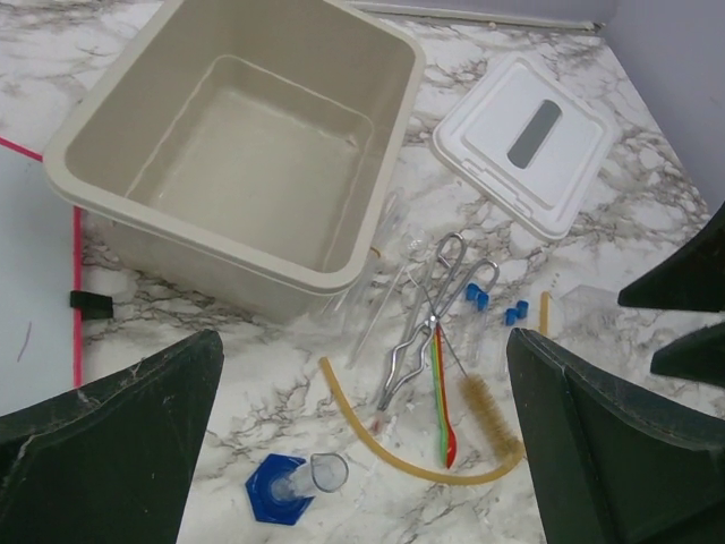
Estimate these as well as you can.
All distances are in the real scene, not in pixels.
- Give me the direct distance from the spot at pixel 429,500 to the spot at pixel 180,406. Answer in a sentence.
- The 3D distance between the spot at pixel 429,500 and the spot at pixel 180,406 comes to 14.6 inches.
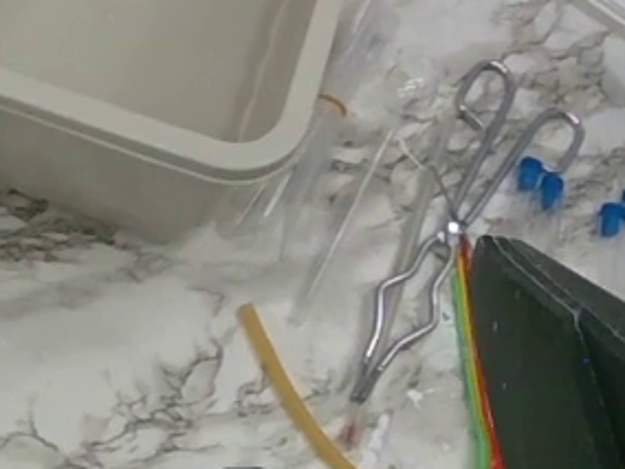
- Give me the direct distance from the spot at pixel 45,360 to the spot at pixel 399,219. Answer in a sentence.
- The 3D distance between the spot at pixel 45,360 and the spot at pixel 399,219 comes to 7.9 inches.
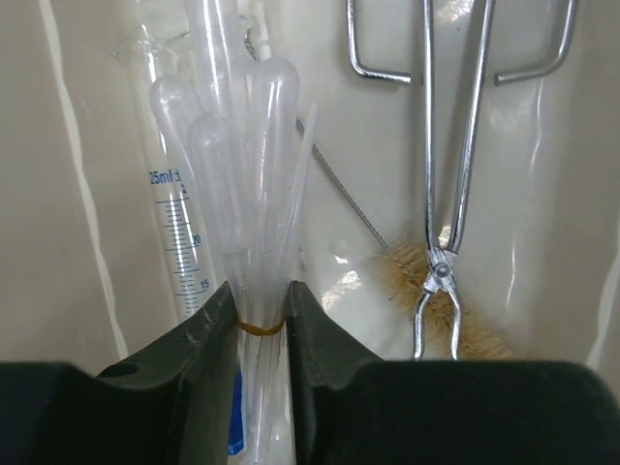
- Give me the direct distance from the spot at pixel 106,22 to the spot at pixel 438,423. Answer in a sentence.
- The 3D distance between the spot at pixel 106,22 and the spot at pixel 438,423 comes to 6.8 inches.
